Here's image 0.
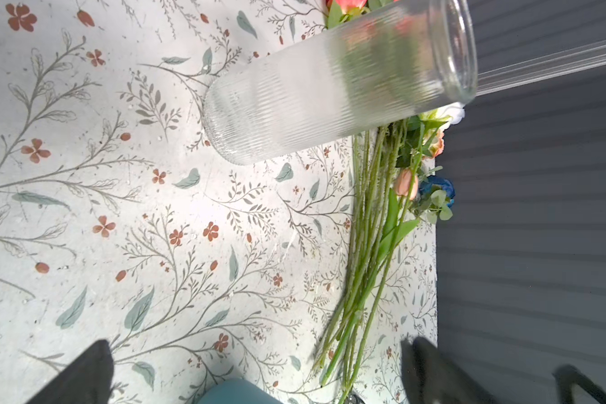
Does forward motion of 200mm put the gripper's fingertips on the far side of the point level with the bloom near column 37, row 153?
Yep.

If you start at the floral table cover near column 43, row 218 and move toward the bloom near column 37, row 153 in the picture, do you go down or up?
Up.

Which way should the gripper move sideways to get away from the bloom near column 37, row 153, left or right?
Right.

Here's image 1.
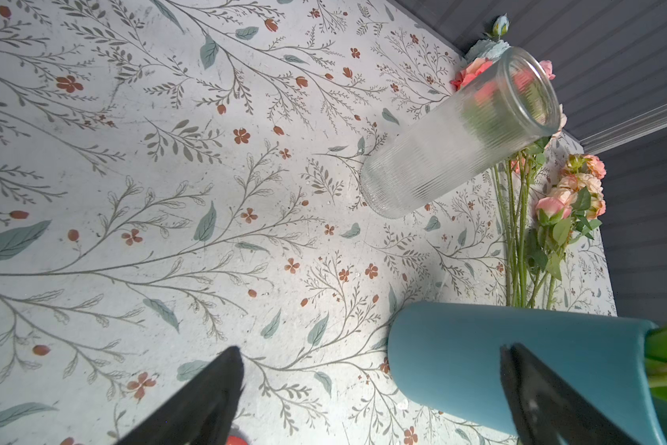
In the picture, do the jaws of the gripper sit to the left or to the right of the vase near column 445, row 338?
Left.

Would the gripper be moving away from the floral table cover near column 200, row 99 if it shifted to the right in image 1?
Yep.

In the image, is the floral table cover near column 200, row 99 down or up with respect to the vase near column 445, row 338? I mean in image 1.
Up.

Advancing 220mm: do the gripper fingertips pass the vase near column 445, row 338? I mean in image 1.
Yep.

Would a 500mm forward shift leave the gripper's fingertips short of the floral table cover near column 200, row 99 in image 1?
Nope.

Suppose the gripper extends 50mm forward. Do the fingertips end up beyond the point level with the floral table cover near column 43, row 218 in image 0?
Nope.

